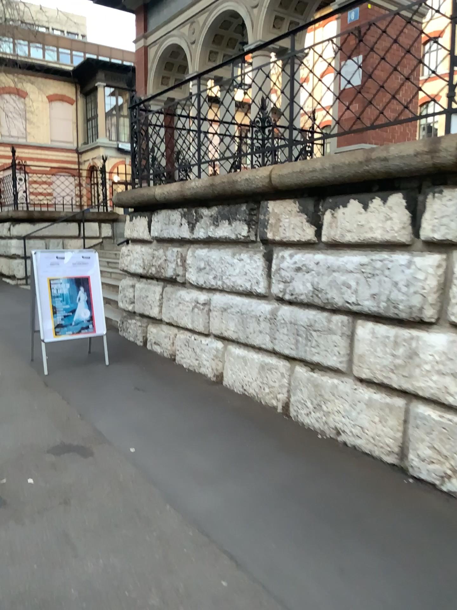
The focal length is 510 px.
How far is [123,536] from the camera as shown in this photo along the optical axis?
7.84ft

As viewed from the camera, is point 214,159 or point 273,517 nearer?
point 273,517

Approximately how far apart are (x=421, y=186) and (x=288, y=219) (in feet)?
3.77

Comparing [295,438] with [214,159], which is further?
[214,159]

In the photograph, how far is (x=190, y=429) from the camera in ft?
11.8

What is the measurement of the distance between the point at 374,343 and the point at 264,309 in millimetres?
1117

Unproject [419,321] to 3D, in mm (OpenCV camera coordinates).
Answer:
(1115, 136, 2943)

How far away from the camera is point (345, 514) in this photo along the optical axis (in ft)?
8.41

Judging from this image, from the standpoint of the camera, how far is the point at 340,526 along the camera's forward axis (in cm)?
247

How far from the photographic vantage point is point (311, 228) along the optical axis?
3689 millimetres

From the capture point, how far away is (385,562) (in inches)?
87.0

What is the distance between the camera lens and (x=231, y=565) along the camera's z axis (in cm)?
220

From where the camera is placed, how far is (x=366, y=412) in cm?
325

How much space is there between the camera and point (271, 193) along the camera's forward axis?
13.3 feet

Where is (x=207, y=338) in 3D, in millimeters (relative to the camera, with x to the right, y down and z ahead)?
(-194, 380, 4797)

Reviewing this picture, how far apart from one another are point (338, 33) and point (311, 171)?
39.2 inches

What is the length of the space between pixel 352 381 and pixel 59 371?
297 cm

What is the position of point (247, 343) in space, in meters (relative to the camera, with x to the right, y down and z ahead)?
(0.17, 0.38, 4.28)

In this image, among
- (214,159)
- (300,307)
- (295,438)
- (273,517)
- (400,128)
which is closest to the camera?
(273,517)

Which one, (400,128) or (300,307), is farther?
(300,307)

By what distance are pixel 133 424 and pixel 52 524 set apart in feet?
4.06

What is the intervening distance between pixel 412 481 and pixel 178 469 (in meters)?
1.37

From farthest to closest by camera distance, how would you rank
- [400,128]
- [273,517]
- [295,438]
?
[295,438], [400,128], [273,517]
